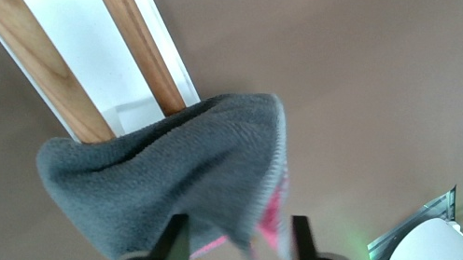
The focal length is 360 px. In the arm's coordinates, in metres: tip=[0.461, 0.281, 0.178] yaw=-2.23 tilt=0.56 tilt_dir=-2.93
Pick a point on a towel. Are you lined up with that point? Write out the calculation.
Towel: pixel (209, 163)
Where the gripper would land: (240, 234)
Error right in the image ≈ -0.001 m
Error up in the image ≈ 0.018 m
Image right, in the arm's axes = (cos(yaw), sin(yaw)) = (cos(-2.23), sin(-2.23)) = (-0.612, -0.790)
Image up, in the arm's axes = (-sin(yaw), cos(yaw)) = (0.790, -0.612)
Move = error right × image right + error up × image up = -0.001 × (-0.612, -0.790) + 0.018 × (0.790, -0.612) = (0.015, -0.010) m
Goal = tip + move = (0.461, 0.281) + (0.015, -0.010) = (0.476, 0.271) m
Length of the move = √(0.015² + (-0.010)²) = 0.018 m
Lined up (within 0.02 m)? 0.018 < 0.02, so yes
